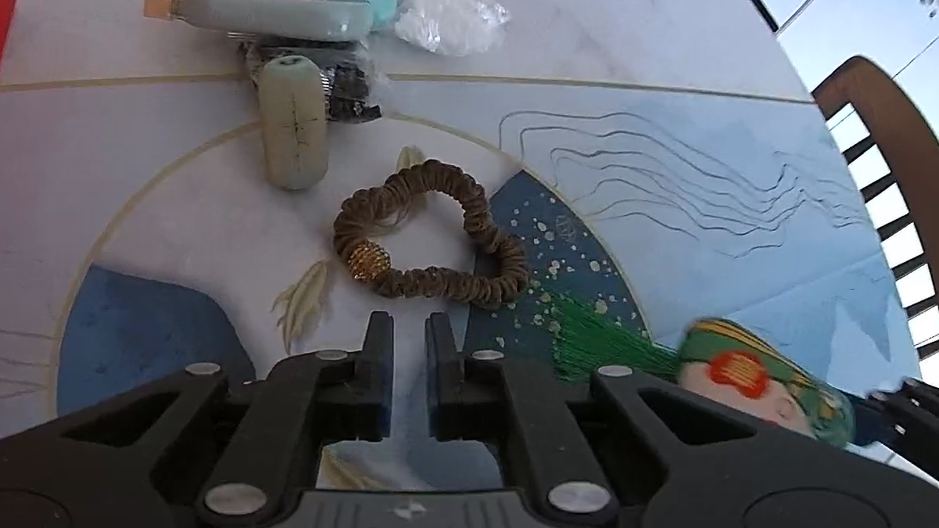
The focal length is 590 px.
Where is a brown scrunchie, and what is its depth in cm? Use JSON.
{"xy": [364, 206], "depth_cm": 22.7}
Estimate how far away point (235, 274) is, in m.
0.207
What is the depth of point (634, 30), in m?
0.373
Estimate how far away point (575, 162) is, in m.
0.290
